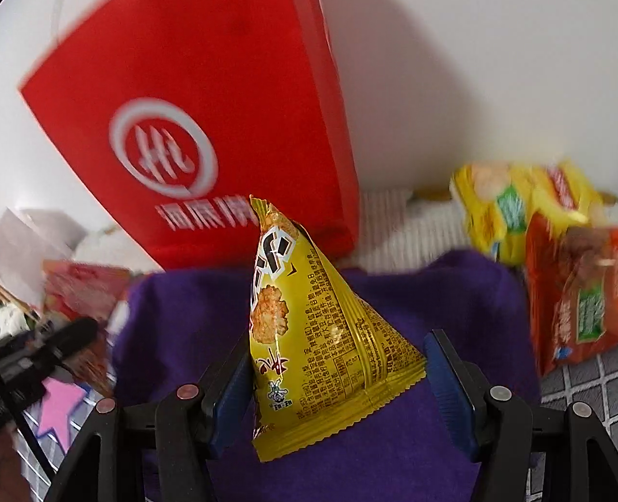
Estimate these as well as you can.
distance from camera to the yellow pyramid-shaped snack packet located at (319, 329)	9.0cm.
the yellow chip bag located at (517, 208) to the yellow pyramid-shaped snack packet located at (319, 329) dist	21.0cm.
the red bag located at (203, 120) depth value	15.6cm.
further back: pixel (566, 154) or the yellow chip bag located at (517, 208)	Pixel (566, 154).
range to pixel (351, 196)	25.8cm.
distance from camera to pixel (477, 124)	25.4cm.
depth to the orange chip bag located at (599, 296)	13.8cm.
